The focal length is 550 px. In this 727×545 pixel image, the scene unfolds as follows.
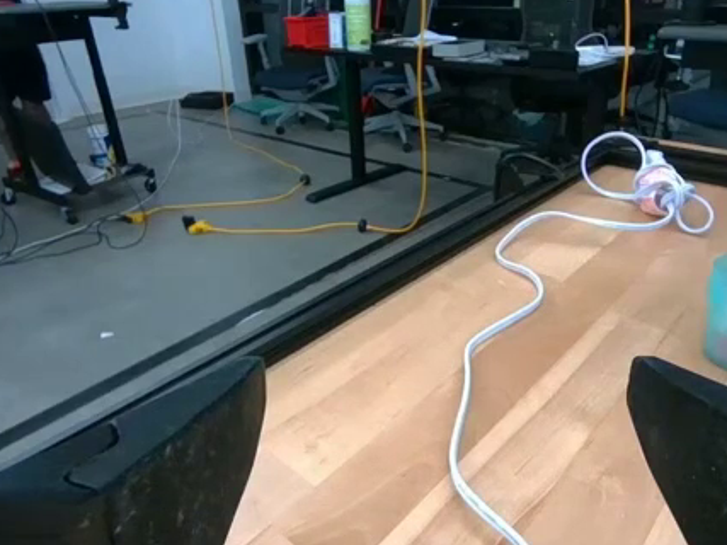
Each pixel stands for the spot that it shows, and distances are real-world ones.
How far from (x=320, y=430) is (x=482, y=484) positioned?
10.0 centimetres

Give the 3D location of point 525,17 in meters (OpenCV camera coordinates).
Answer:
(0.837, -1.311, 2.817)

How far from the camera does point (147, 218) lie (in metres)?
2.773

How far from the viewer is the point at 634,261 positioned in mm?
491

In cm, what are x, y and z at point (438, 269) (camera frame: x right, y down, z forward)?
(6.8, -0.2, 49.6)

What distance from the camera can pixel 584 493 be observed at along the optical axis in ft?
0.891

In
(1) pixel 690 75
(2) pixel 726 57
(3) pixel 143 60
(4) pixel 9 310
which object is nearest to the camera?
(2) pixel 726 57

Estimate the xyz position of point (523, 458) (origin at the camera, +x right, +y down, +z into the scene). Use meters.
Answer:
(0.089, 0.103, 0.296)

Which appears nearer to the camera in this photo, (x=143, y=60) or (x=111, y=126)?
(x=111, y=126)

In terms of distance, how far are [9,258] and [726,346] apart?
8.915 feet

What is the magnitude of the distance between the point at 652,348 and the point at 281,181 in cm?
296.0

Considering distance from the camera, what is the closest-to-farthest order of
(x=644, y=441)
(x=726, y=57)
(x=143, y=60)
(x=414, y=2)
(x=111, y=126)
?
(x=644, y=441), (x=726, y=57), (x=414, y=2), (x=111, y=126), (x=143, y=60)

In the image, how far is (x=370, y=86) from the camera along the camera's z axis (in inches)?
142.00

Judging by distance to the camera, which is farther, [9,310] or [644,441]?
[9,310]

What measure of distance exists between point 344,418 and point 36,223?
113.23 inches

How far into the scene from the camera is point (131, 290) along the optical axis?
6.972 ft

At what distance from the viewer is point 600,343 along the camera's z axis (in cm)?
38.5

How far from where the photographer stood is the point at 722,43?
3.071ft

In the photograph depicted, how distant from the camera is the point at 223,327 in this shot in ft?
6.141

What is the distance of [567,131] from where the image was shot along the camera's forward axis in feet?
9.251

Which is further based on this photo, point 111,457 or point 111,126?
point 111,126

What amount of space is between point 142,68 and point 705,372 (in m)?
4.800

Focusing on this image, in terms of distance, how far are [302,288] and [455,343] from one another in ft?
5.605
